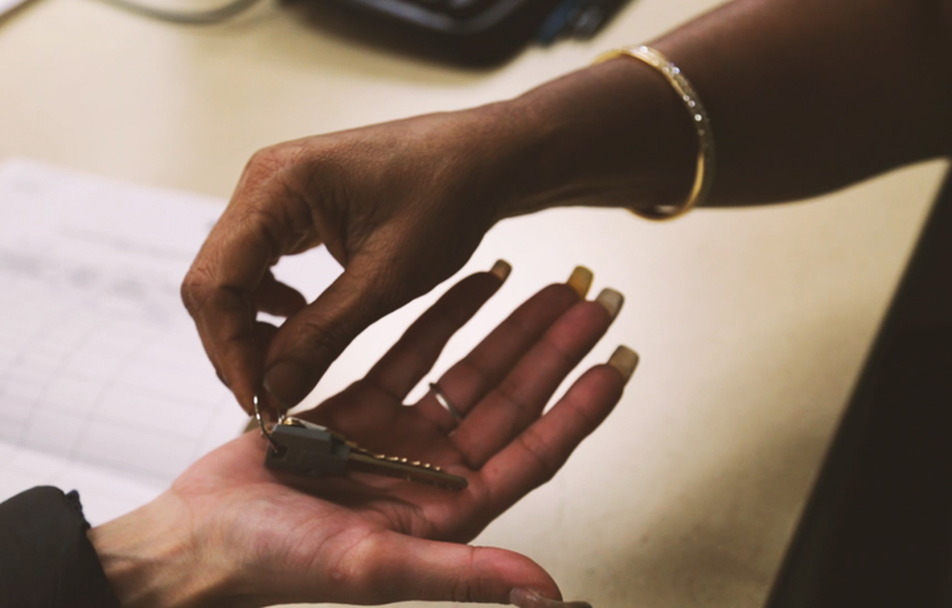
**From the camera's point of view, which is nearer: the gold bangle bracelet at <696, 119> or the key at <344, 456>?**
The key, by the look of it.

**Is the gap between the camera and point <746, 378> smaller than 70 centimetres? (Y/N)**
Y

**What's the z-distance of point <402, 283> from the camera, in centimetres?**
Roughly 34.6 centimetres from the viewpoint.

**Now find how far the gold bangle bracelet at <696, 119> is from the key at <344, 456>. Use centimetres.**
The distance is about 17.4 centimetres.

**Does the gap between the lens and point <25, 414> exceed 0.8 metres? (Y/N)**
N

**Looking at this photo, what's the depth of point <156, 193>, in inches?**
Point <156, 193> sits about 19.3 inches away.

